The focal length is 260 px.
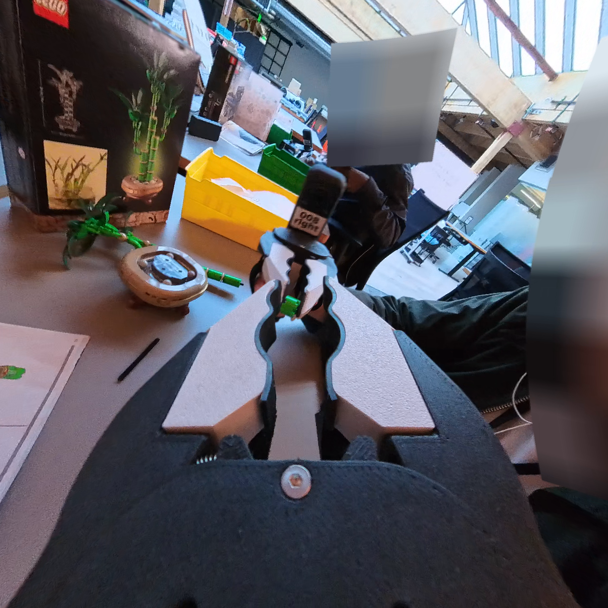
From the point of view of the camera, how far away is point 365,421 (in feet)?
0.214

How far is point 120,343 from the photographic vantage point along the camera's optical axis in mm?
288

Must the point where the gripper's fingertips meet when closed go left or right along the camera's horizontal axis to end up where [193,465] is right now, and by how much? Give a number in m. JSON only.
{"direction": "left", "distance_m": 0.022}

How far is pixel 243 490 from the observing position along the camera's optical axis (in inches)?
1.93

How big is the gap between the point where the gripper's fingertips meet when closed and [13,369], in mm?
277

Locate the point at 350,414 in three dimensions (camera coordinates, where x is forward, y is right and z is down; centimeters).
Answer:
(6.8, 1.2, 2.9)

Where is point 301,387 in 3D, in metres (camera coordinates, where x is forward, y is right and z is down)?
(0.378, -0.003, 0.124)

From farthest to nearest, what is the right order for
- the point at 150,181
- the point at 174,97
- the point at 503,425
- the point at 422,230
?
the point at 422,230 > the point at 150,181 > the point at 174,97 > the point at 503,425

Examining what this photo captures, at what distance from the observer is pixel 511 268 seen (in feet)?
5.101

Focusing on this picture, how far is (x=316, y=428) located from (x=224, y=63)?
1.264m

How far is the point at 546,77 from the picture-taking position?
4.889 metres

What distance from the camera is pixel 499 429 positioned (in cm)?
33.5

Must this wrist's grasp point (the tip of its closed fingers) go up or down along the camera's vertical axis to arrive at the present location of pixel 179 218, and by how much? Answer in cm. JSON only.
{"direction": "up", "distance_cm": 16.2}

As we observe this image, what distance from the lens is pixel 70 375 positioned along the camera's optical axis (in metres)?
0.243

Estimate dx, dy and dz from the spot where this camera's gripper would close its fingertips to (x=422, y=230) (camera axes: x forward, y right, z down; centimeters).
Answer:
(108.6, 57.5, -34.3)

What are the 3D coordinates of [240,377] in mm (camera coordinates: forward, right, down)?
(77, -19, 22)

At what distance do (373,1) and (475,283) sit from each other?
598.9cm

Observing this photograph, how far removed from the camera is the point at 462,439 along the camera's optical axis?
61mm

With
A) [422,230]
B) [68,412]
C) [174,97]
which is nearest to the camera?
[68,412]

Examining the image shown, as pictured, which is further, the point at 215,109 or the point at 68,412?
the point at 215,109

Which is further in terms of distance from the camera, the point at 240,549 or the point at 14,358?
the point at 14,358

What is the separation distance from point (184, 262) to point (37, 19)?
245mm

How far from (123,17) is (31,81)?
0.115 m

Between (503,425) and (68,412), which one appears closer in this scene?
(68,412)

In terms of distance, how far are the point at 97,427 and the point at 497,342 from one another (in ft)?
1.633

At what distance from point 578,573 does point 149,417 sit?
0.392 metres

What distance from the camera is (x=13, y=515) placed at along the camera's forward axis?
0.567 ft
